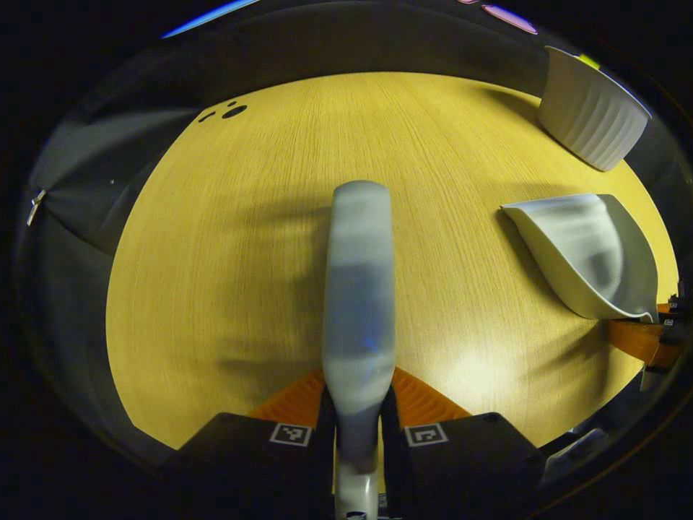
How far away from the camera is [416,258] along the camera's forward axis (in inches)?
6.65

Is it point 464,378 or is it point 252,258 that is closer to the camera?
point 464,378

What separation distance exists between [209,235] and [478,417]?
261 mm

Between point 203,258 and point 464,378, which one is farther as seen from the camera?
point 203,258

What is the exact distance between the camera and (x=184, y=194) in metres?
0.245

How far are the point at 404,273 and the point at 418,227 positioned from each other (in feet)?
0.153

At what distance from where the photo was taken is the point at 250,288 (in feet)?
0.578

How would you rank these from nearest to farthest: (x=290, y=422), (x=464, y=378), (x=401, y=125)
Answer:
(x=290, y=422) < (x=464, y=378) < (x=401, y=125)

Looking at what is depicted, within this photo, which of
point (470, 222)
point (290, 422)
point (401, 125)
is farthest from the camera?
point (401, 125)

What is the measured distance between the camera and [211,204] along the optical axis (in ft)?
0.738

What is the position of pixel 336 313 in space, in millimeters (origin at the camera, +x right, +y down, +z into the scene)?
(-5, 30, 109)

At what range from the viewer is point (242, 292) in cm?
17.5

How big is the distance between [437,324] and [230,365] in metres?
0.163

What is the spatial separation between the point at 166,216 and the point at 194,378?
229mm

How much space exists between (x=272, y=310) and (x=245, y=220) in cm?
10.5

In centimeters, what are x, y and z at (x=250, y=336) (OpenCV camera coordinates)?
(-7.5, 6.7, 15.9)

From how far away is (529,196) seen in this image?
0.177 meters

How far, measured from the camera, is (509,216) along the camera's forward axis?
0.557 ft

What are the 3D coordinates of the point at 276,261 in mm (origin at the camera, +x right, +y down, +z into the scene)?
(-58, 2, 184)

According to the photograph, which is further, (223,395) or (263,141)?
(263,141)

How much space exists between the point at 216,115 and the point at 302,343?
567mm

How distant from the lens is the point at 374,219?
128 millimetres

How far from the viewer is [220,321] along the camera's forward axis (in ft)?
0.548
